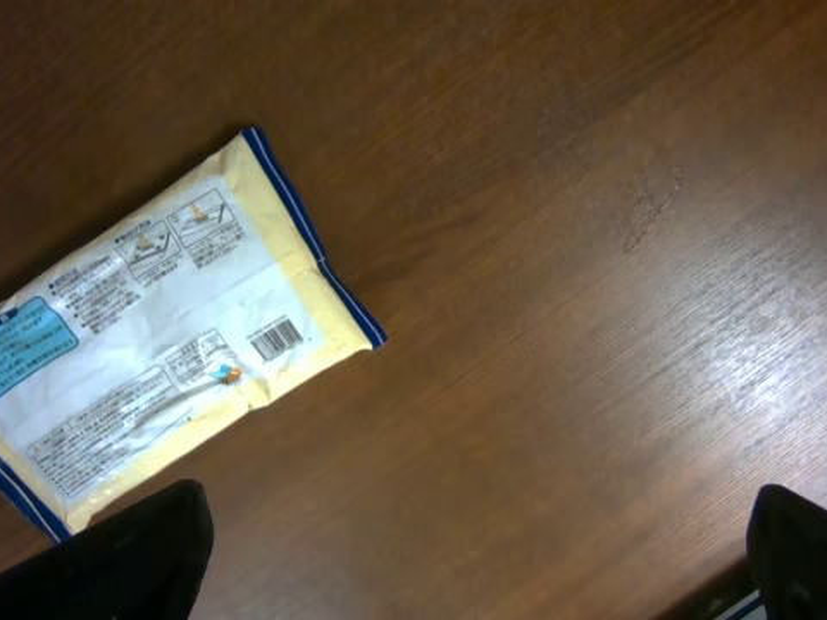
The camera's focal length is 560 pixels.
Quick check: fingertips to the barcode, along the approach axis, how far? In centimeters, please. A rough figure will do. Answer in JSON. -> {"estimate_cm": 20}
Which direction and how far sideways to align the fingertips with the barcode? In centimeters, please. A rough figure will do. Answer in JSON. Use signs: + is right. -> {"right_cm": -11}
